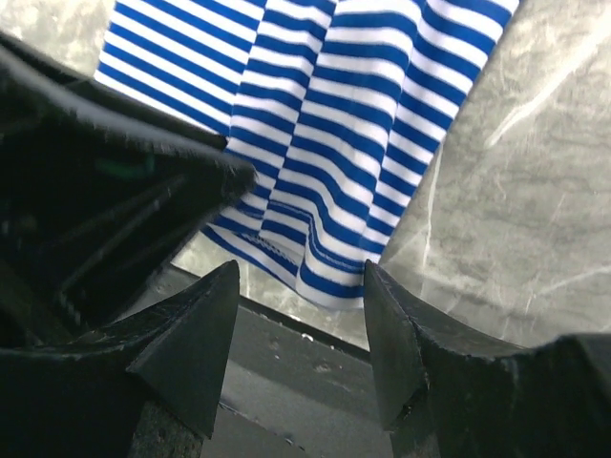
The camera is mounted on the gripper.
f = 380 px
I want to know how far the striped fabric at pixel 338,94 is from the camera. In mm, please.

Measured from the camera, the striped fabric at pixel 338,94 is 138 millimetres away.

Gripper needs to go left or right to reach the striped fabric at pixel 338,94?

Relative to the gripper, the striped fabric at pixel 338,94 is on the right.

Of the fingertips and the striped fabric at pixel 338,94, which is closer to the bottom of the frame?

The fingertips are closer to the bottom edge than the striped fabric at pixel 338,94.

